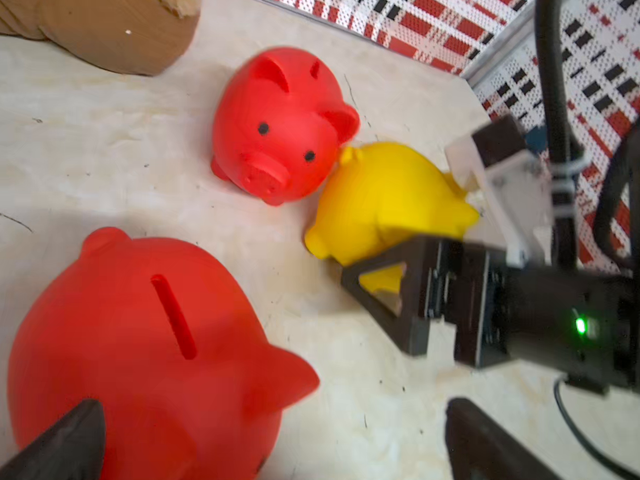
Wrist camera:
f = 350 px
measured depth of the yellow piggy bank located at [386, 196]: 27.2 cm
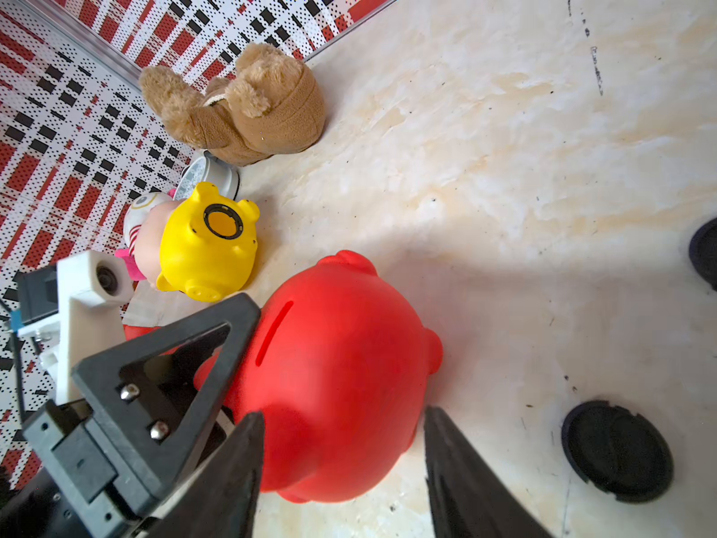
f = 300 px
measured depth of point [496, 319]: 19.1 cm
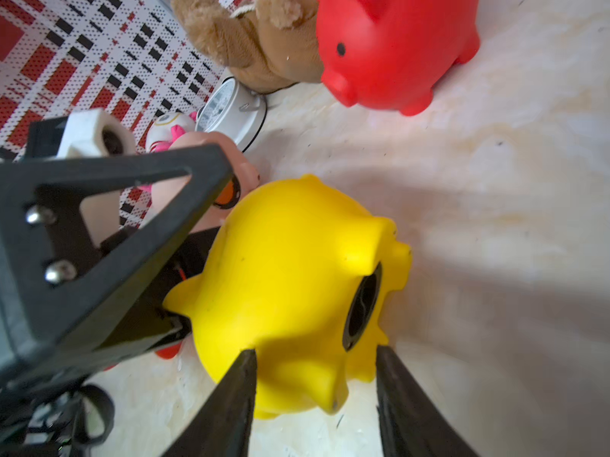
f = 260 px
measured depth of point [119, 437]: 30.5 cm
